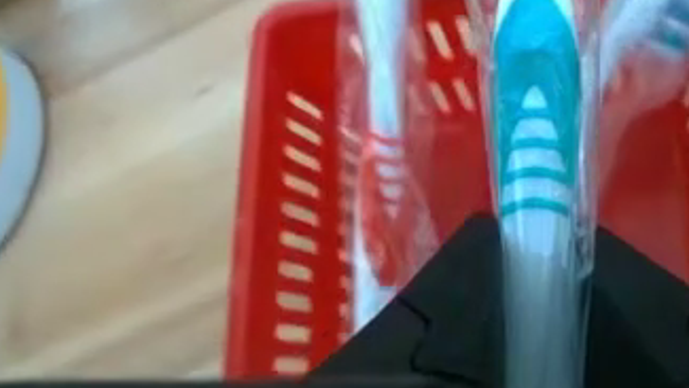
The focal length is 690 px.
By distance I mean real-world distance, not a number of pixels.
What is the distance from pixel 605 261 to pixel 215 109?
17.9 centimetres

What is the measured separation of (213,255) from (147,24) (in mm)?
94

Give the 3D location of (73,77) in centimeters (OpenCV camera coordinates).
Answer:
(-9.7, -4.3, 26.8)

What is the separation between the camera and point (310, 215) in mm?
172

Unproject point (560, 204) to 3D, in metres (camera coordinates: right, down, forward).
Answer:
(0.029, 0.002, 0.088)

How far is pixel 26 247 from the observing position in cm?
25.5

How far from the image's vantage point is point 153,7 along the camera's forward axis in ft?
0.863

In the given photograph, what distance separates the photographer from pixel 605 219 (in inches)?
6.96

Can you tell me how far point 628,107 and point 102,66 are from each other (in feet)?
0.647

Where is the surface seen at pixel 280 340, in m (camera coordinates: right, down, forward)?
(-0.013, 0.032, 0.160)

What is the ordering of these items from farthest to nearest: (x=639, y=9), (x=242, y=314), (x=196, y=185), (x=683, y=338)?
(x=196, y=185), (x=242, y=314), (x=639, y=9), (x=683, y=338)

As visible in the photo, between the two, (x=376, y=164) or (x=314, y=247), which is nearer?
(x=376, y=164)

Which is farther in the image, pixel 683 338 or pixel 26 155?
pixel 26 155

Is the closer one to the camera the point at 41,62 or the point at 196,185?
the point at 196,185

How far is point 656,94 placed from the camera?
0.428 ft

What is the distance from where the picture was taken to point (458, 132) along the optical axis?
19.5 cm

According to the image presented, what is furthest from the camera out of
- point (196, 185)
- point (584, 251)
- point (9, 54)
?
point (9, 54)

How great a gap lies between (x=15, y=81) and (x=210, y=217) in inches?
3.51

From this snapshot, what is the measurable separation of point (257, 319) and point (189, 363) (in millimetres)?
73

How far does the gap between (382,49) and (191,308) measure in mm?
114

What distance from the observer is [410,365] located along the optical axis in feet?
0.208

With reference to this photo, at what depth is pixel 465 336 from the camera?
0.068 meters

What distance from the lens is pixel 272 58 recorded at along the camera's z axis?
0.167 metres
